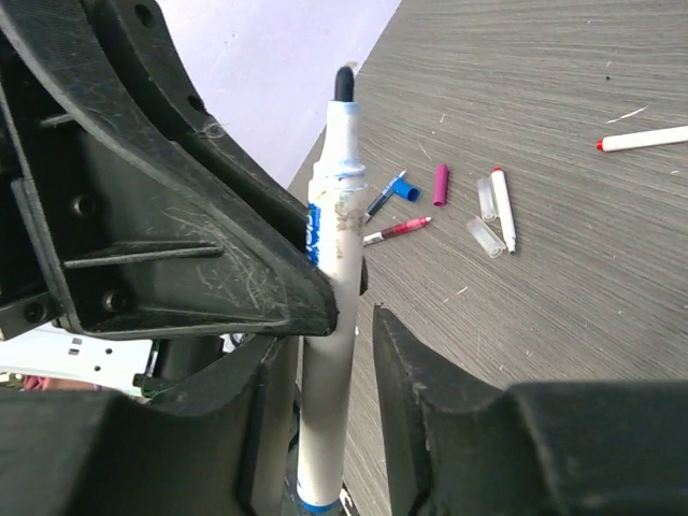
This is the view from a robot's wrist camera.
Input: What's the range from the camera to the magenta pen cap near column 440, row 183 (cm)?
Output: 40.7 cm.
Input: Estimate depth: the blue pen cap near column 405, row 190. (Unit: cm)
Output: 43.6 cm.
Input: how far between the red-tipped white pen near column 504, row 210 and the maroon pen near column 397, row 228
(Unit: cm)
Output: 11.9 cm.
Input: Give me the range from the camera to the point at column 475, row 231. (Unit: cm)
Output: 35.7 cm.
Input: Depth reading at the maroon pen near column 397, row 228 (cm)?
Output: 43.4 cm.
